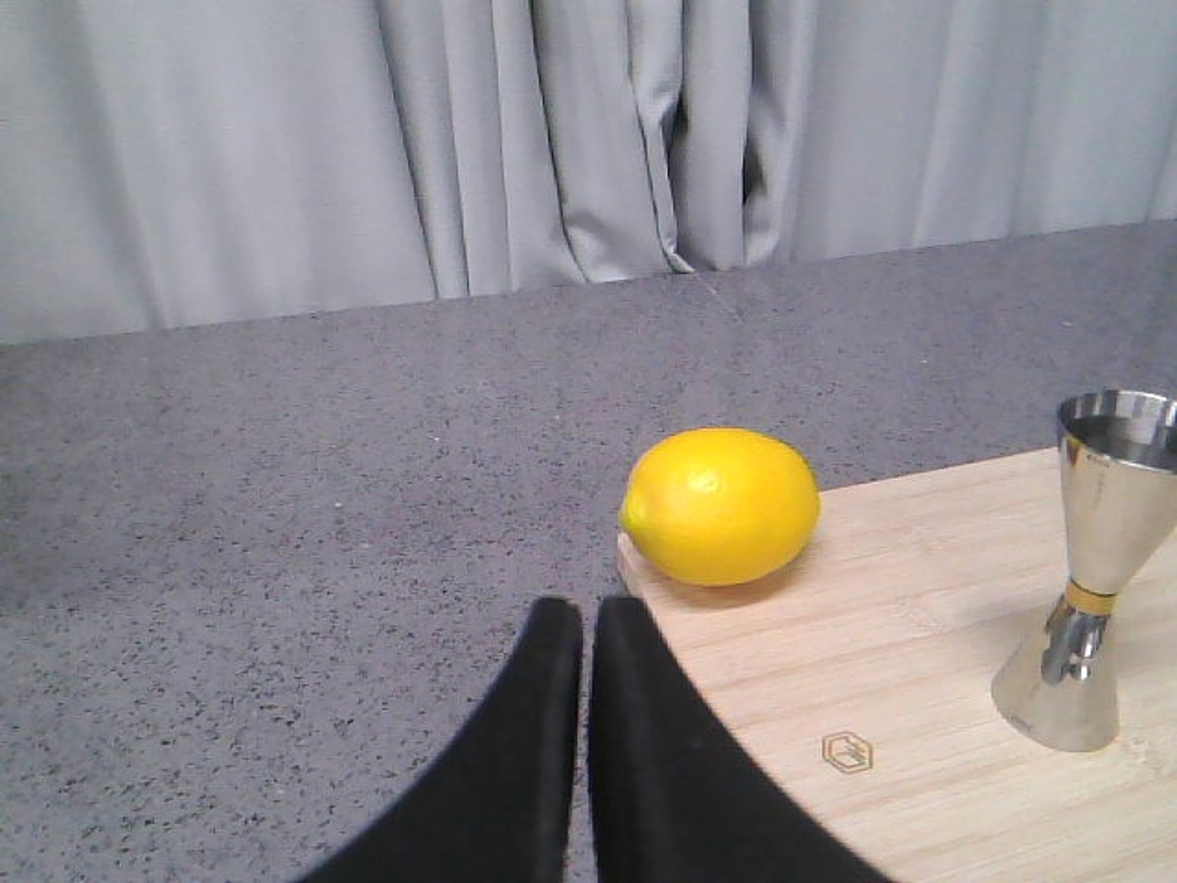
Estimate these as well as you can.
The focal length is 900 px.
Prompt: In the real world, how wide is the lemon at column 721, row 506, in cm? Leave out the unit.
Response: 8.1

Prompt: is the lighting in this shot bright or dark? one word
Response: Bright

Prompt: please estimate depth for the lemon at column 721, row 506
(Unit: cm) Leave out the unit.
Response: 34.3

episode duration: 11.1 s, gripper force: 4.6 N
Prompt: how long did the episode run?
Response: The episode ran for 11.1 s.

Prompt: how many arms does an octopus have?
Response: An octopus has eight arms.

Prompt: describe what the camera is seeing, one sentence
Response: A yellow lemon and a shiny metal double-cone jigger sit on a light wooden board on a speckled grey surface, with pale grey curtains behind and dark gripper fingers in front.

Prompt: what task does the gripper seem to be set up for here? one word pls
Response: Grasping

